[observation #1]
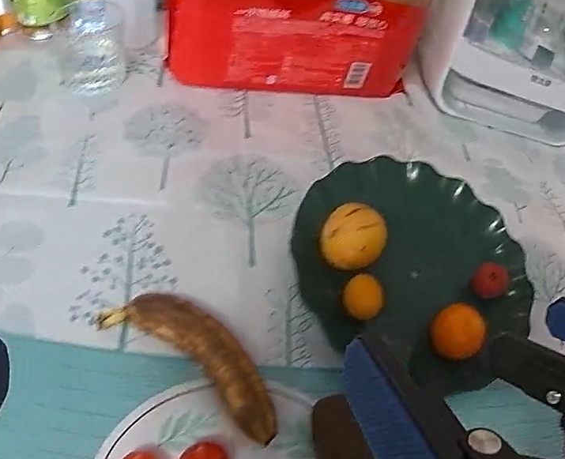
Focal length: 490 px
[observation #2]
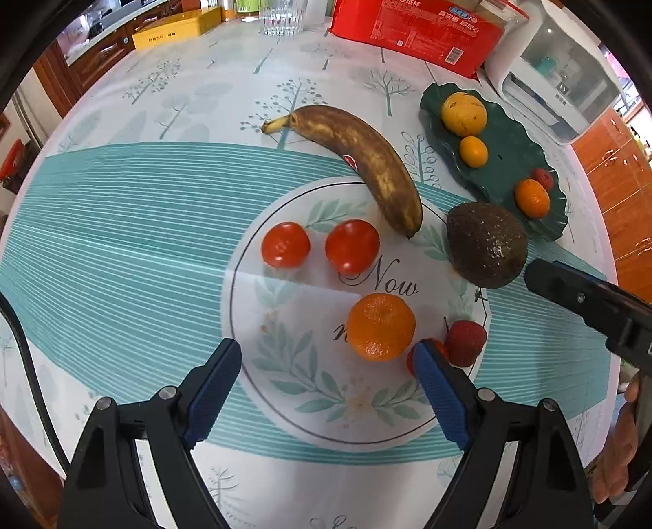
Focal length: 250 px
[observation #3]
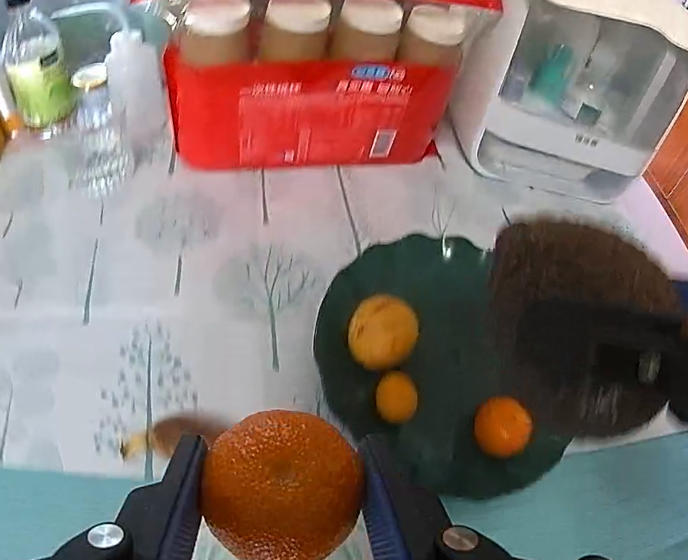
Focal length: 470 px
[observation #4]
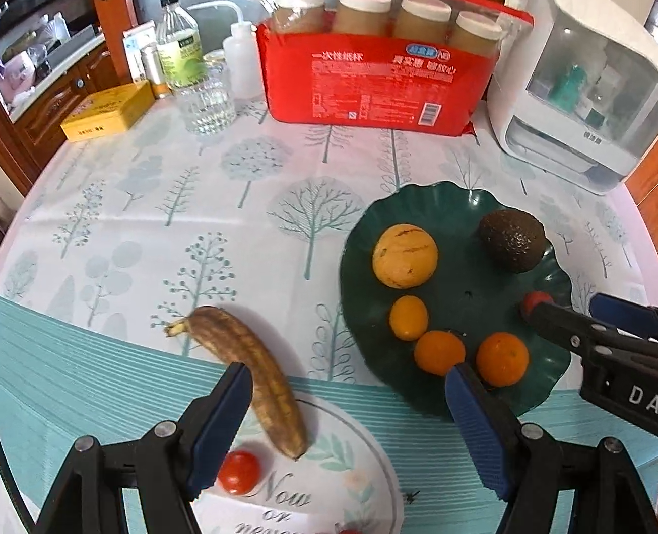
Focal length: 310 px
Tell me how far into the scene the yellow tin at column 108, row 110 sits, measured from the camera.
approximately 37.3 centimeters
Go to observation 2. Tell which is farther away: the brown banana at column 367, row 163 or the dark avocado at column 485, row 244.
the brown banana
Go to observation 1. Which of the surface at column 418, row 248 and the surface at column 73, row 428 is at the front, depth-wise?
the surface at column 73, row 428
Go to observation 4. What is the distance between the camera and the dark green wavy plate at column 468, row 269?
approximately 28.1 centimeters
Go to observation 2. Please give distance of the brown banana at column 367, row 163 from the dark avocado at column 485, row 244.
approximately 10.1 centimeters
